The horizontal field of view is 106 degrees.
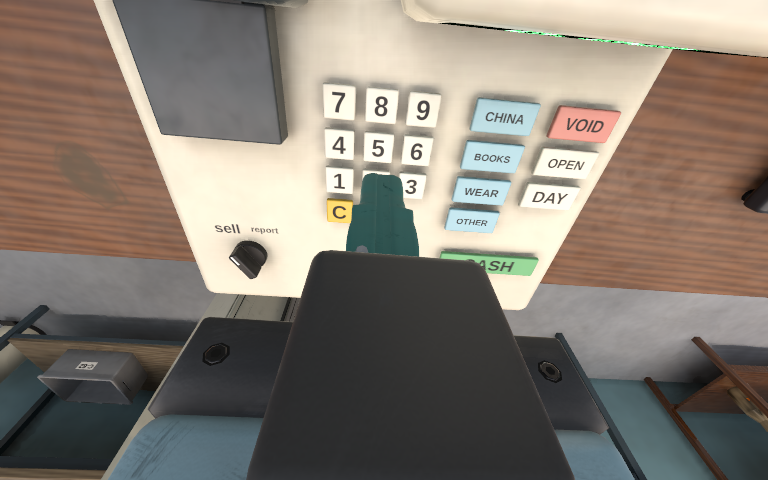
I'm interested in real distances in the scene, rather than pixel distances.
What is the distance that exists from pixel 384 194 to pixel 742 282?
771 mm

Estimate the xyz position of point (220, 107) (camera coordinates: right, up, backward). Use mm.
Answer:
(-110, 89, -194)

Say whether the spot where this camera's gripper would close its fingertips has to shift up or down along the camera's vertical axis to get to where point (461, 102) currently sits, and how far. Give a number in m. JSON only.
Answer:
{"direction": "up", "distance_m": 0.070}

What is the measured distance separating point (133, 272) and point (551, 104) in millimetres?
2243

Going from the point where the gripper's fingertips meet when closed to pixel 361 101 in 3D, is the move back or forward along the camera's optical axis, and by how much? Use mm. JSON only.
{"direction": "forward", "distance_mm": 44}

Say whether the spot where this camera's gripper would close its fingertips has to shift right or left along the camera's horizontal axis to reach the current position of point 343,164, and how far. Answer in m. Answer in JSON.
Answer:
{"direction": "left", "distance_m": 0.032}

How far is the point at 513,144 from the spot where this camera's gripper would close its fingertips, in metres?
0.124

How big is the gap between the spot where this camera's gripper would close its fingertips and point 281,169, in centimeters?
11.6

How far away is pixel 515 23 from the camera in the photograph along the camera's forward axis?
4.36 inches

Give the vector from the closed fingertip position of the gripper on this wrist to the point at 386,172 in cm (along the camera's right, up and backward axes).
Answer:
(0.3, 2.5, -6.9)

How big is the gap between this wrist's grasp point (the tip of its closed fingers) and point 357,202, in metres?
0.097

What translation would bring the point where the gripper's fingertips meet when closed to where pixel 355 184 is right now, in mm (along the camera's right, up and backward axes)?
(-23, 18, -83)

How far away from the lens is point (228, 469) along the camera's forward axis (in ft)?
0.136

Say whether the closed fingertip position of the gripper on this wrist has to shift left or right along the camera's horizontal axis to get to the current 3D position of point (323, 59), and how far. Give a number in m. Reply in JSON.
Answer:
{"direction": "left", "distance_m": 0.039}

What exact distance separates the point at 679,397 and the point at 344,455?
364.7cm

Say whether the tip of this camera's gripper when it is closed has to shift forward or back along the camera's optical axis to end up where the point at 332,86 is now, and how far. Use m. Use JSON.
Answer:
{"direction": "forward", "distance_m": 0.031}

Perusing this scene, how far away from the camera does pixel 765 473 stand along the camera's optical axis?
200.3cm

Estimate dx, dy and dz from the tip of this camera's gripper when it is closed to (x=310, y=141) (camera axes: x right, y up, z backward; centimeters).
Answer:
(-5.6, 4.7, -6.1)

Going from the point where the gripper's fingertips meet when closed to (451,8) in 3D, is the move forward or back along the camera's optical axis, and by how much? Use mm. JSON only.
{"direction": "back", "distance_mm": 62}

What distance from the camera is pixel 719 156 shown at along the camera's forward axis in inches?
15.32
